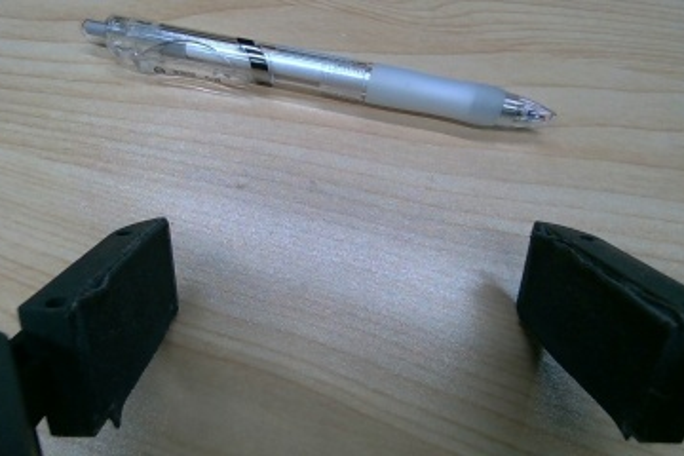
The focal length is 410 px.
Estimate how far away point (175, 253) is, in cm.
10.6
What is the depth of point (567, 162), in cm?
11.9
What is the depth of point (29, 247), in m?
0.107
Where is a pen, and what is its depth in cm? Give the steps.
Pixel: (164, 50)
Endpoints: (88, 37), (550, 118)
Span in pixels = √((550 - 88)² + (118 - 37)²) = 469 px
True span ≈ 14.7 cm
Depth = focal length × true span / span in pixels = 410 × 14.7 / 469 = 12.9 cm
